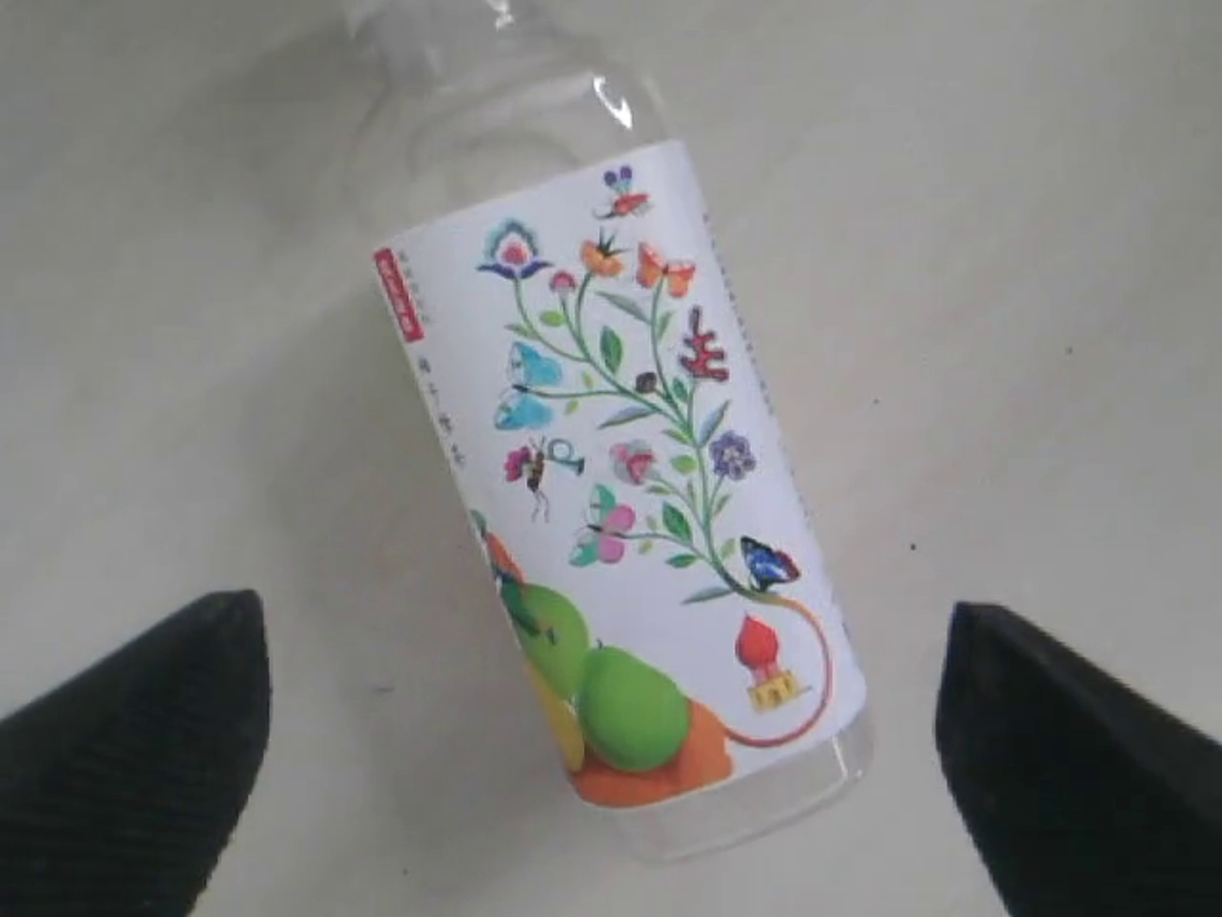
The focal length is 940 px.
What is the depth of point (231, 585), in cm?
21.1
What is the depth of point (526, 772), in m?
0.226
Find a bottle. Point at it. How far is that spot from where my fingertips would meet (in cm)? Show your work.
Where the fingertips would meet: pixel (620, 666), depth ~ 12.0 cm
Bottle: pixel (548, 276), depth ~ 14.7 cm
Ahead = object depth - fingertip depth = 14.7 - 12.0 = 2.7 cm
Right of the fingertips ~ -1.1 cm
Down from the fingertips ~ -5.4 cm
Distance = sqrt(ahead**2 + right**2 + down**2) = sqrt(2.7**2 + (-1.1)**2 + (-5.4)**2) = 6.1 cm
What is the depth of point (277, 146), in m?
0.200
